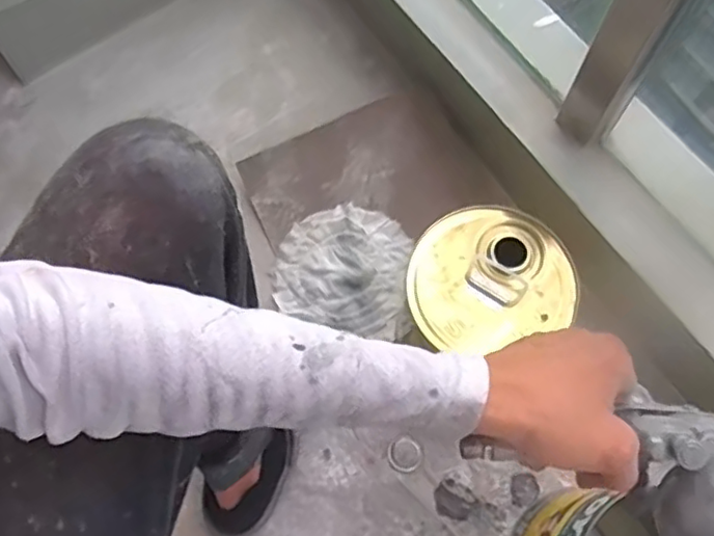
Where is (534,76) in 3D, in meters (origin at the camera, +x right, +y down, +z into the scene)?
(0.215, -0.232, 0.795)

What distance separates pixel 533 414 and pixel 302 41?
2.489 feet

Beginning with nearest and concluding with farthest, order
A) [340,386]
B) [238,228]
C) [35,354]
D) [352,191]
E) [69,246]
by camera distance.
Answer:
[35,354] → [340,386] → [69,246] → [238,228] → [352,191]

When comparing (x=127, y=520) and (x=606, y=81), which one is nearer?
(x=127, y=520)

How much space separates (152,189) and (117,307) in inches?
3.18

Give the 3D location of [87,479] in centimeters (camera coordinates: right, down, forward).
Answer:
(-15.1, 11.9, 37.0)

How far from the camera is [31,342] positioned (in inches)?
11.39

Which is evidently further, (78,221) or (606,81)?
(606,81)

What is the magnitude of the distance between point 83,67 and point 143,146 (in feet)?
2.193

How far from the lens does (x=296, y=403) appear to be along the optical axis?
0.327 metres

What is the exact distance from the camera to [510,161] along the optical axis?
85.3 centimetres

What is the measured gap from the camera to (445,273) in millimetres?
633

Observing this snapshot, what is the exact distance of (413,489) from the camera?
0.747m

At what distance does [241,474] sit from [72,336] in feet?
1.252

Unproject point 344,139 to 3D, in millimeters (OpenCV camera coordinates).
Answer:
(-17, -169, 867)

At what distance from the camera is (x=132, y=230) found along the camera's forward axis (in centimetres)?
36.0

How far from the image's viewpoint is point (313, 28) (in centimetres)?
95.0

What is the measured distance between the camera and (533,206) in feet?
2.870

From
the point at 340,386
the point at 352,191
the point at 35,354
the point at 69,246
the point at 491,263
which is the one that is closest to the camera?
the point at 35,354

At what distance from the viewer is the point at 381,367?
326 mm

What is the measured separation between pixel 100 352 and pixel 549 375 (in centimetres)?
22.2

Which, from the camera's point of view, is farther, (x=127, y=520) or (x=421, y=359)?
(x=127, y=520)

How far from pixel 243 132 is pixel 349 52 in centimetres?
19.0
